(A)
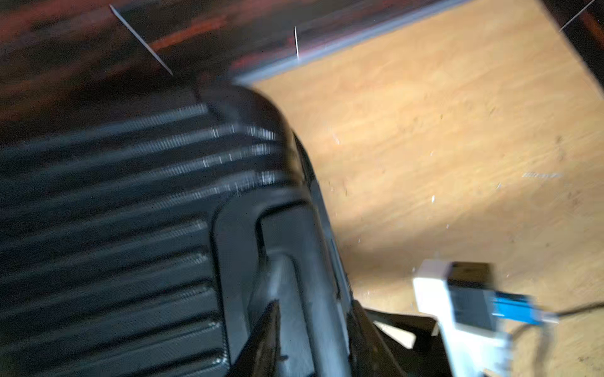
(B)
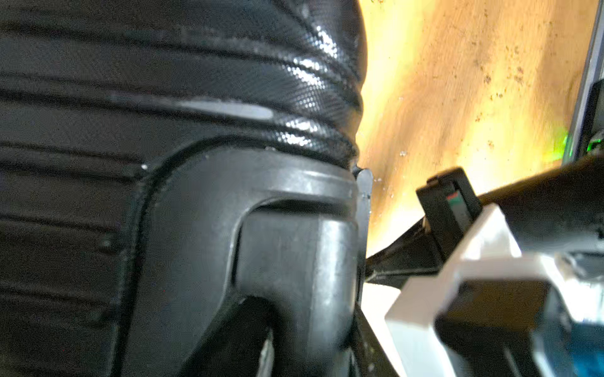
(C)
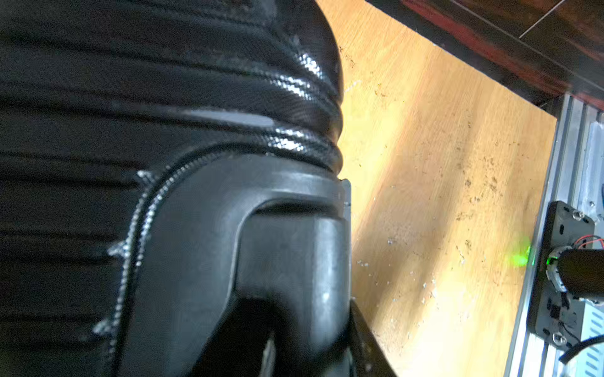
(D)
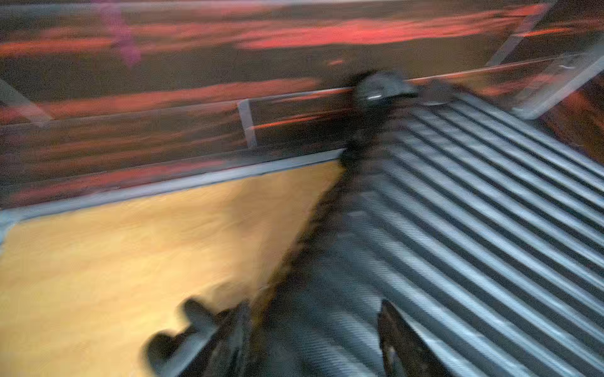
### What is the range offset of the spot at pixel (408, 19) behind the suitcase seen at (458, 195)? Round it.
The spot at pixel (408, 19) is farther by 7 cm.

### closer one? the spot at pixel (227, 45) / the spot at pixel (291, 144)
That's the spot at pixel (227, 45).

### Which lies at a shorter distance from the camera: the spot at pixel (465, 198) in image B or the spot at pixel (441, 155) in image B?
The spot at pixel (465, 198) in image B sits closer.

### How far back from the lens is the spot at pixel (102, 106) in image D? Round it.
Roughly 25 cm.

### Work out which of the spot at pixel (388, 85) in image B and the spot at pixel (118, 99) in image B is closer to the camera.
The spot at pixel (118, 99) in image B, I think.

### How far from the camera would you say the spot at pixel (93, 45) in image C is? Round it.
It's about 6 cm away.

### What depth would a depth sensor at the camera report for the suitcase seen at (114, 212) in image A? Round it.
About 14 cm from the camera.

